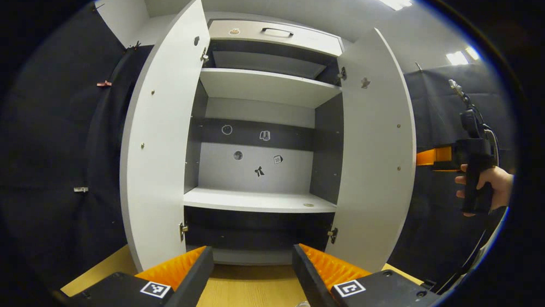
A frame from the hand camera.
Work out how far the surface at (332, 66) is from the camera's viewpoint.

About 60.0 centimeters.

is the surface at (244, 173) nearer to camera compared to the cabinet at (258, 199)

no

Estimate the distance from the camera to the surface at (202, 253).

11.3 centimeters from the camera.

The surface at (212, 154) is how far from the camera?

I'd estimate 70.1 centimeters.

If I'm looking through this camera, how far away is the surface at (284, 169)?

I'd estimate 76.1 centimeters.

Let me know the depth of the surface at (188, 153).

I'd estimate 50.5 centimeters.

